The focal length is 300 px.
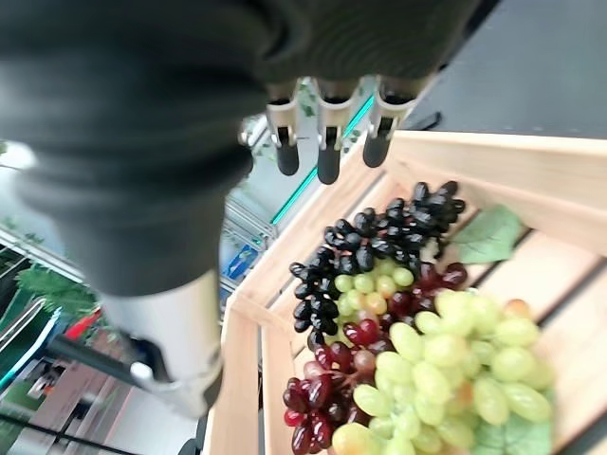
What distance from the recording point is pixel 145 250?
0.070 meters

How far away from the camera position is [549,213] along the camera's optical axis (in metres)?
0.194

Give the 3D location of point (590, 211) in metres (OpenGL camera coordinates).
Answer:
(0.169, 0.017, -0.167)

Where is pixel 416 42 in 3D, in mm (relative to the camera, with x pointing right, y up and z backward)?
(29, 45, -68)

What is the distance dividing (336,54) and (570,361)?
221 millimetres

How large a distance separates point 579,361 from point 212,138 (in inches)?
9.24

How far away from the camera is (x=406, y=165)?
0.360m

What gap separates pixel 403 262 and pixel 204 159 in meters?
0.240

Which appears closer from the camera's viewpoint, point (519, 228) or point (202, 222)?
point (202, 222)

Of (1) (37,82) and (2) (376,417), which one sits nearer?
(1) (37,82)

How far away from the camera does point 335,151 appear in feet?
0.565

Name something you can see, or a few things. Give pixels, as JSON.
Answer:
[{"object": "black grapes", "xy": [379, 243]}]

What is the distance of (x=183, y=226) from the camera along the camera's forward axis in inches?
2.71

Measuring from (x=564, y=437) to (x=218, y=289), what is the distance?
21.1 cm

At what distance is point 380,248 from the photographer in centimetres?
27.0

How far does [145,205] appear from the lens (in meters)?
0.062

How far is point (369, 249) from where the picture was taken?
0.906ft

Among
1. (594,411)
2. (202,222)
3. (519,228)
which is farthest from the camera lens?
(519,228)
